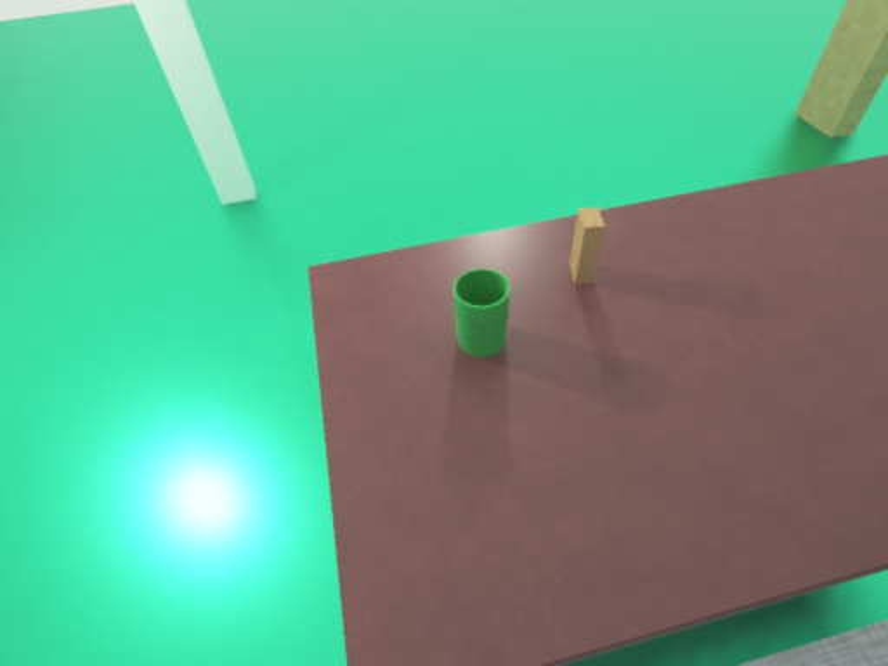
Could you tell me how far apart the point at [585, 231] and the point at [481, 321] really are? 22.7 centimeters.
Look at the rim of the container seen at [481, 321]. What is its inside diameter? 7.3 centimeters.
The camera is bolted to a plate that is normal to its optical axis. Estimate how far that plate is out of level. 41 deg.
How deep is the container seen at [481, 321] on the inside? 10.4 centimeters.
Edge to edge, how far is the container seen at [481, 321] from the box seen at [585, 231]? 15.8 centimeters.
